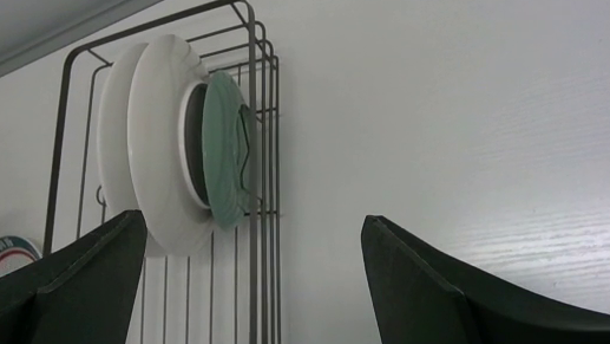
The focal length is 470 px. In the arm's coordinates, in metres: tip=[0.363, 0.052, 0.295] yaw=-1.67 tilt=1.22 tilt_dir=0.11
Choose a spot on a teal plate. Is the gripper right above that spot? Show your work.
Teal plate: at (224, 110)
Going straight down, the gripper lands at: (428, 276)
Error right in the picture: about -0.130 m
Error up in the picture: about 0.138 m
Picture right, in the arm's axes = (cos(yaw), sin(yaw)) = (cos(-1.67), sin(-1.67)) = (-0.099, -0.995)
Picture up, in the arm's axes = (-sin(yaw), cos(yaw)) = (0.995, -0.099)
Move = error right * picture right + error up * picture up = -0.130 * (-0.099, -0.995) + 0.138 * (0.995, -0.099) = (0.150, 0.116) m
Goal = tip + move = (0.363, 0.052) + (0.150, 0.116) = (0.513, 0.168) m
Length of the move = sqrt(0.150^2 + 0.116^2) = 0.190 m
Lined up (within 0.02 m)? 0.190 >= 0.02, so no
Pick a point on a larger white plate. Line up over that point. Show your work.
Larger white plate: at (170, 69)
Going straight down, the gripper lands at: (428, 276)
Error right in the picture: about -0.155 m
Error up in the picture: about 0.164 m
Picture right, in the arm's axes = (cos(yaw), sin(yaw)) = (cos(-1.67), sin(-1.67)) = (-0.099, -0.995)
Picture up, in the arm's axes = (-sin(yaw), cos(yaw)) = (0.995, -0.099)
Move = error right * picture right + error up * picture up = -0.155 * (-0.099, -0.995) + 0.164 * (0.995, -0.099) = (0.179, 0.138) m
Goal = tip + move = (0.363, 0.052) + (0.179, 0.138) = (0.542, 0.190) m
Length of the move = sqrt(0.179^2 + 0.138^2) = 0.226 m
Already lined up (within 0.02 m)? 0.226 >= 0.02, so no
